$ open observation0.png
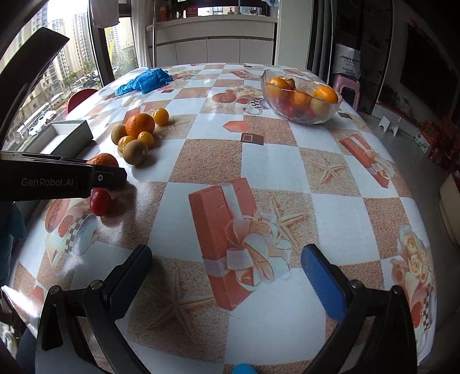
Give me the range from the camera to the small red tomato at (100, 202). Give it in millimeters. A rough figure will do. 122 millimeters
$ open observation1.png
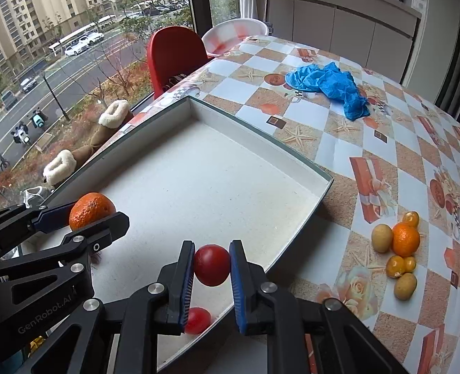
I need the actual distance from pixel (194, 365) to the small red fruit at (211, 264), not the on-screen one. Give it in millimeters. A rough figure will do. 110 millimeters
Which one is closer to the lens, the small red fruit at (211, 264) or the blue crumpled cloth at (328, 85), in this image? the small red fruit
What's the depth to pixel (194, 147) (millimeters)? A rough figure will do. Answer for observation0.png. 182 millimeters
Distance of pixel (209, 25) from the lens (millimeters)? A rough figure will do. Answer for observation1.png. 1056 millimeters
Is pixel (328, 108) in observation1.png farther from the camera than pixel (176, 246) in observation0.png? yes
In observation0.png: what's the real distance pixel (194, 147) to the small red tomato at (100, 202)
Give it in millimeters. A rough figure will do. 110 millimeters
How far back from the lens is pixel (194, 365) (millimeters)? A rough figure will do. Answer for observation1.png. 128 millimeters
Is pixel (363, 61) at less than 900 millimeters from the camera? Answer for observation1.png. no
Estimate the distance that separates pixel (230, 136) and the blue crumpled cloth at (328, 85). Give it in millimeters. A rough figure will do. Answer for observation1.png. 210 millimeters
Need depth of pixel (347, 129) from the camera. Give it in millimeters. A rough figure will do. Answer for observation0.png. 213 millimeters
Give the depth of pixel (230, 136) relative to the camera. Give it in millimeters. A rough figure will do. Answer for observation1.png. 261 millimeters
